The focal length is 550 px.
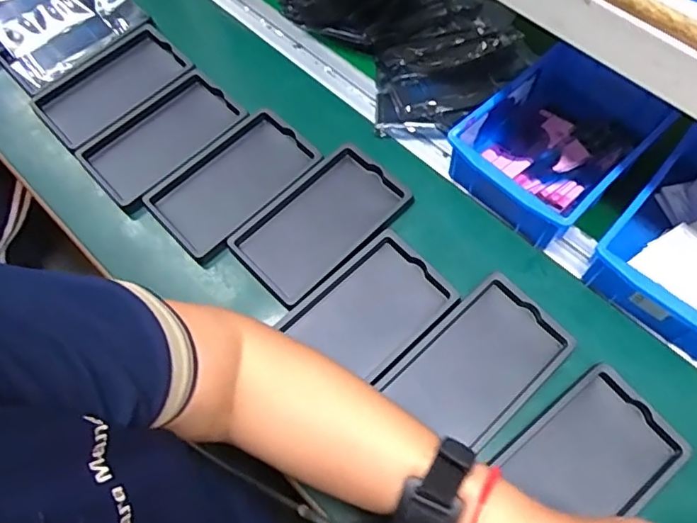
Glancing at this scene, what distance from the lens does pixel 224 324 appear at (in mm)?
362

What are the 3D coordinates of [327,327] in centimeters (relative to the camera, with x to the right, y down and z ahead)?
(-1.8, 5.6, 47.6)

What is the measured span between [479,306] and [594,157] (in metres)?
0.19

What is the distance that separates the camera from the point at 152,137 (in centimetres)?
58.0

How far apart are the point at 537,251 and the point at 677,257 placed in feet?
0.36

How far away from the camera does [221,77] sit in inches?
26.19

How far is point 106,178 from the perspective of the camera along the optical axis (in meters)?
0.55

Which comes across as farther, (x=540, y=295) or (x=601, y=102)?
(x=601, y=102)

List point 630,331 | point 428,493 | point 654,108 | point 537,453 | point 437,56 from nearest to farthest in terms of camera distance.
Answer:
point 428,493 < point 537,453 < point 630,331 < point 654,108 < point 437,56

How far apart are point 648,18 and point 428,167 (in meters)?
0.25

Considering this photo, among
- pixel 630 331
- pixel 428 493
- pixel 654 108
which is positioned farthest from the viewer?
pixel 654 108

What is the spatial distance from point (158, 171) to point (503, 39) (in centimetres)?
38.2

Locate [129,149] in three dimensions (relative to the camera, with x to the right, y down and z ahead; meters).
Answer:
(-0.226, -0.116, 0.572)

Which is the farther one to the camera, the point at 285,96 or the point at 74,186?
the point at 285,96

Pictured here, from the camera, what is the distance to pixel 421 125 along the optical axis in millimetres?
563

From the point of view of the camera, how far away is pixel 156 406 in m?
0.30

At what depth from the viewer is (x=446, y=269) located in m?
0.51

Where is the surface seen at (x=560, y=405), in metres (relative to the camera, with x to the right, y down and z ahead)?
(0.172, 0.116, 0.448)

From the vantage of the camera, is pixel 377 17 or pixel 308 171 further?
pixel 377 17

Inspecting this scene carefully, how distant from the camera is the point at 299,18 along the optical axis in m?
0.63

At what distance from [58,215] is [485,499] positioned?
451 mm

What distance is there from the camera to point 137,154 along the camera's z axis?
1.862 ft

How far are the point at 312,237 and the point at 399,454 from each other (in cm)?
27.5
